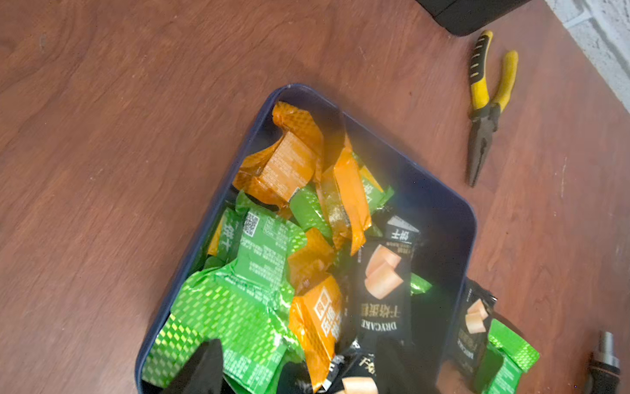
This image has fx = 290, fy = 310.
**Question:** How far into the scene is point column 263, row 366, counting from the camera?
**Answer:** 17.4 cm

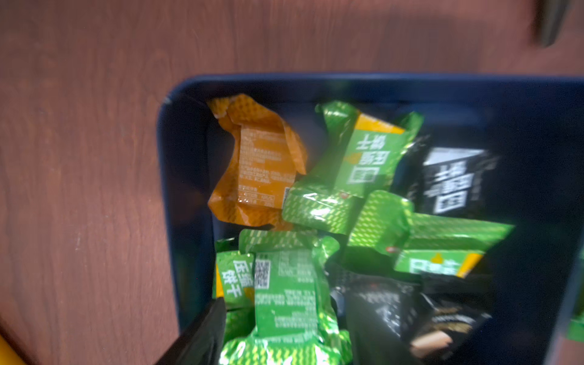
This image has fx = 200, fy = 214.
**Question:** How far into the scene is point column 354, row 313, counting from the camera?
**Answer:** 8.2 cm

